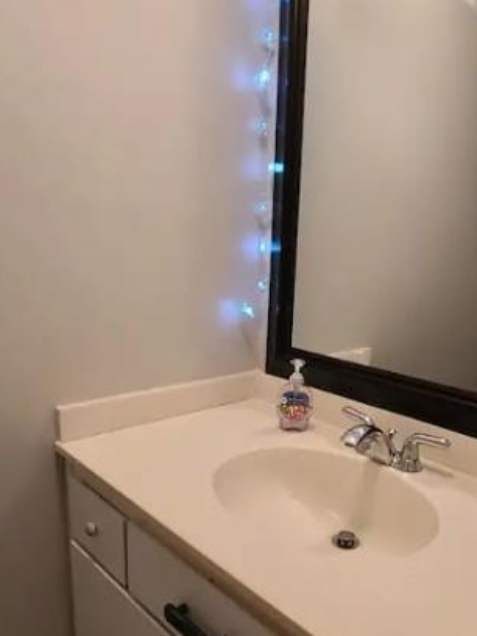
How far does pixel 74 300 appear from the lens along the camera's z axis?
1.07m

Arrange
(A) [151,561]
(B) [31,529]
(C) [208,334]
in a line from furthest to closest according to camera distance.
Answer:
(C) [208,334] → (B) [31,529] → (A) [151,561]

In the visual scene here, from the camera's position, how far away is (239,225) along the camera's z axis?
1.29 metres

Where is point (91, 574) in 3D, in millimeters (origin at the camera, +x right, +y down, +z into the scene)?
(-304, 542, 1034)

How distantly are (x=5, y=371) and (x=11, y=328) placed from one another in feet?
0.28

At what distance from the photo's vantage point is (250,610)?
642 millimetres

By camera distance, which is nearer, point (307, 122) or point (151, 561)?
point (151, 561)

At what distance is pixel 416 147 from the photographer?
1.10 meters

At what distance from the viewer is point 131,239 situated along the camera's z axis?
1.13m

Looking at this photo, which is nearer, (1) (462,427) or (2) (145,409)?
(1) (462,427)

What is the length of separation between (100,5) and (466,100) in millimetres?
719

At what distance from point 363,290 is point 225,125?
502mm

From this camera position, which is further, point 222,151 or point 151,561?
point 222,151

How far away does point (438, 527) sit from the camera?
2.56 feet

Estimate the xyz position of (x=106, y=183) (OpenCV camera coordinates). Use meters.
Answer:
(-0.26, -0.26, 1.08)

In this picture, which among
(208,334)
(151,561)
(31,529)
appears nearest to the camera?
(151,561)

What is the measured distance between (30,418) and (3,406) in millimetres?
58

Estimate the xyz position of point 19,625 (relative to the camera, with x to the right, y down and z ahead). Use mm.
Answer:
(-474, 679, 1084)

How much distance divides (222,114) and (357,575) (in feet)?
3.34

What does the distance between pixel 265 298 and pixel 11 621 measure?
950mm

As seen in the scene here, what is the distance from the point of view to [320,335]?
1268 millimetres

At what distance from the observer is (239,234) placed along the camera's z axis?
129cm

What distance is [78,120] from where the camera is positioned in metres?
1.03
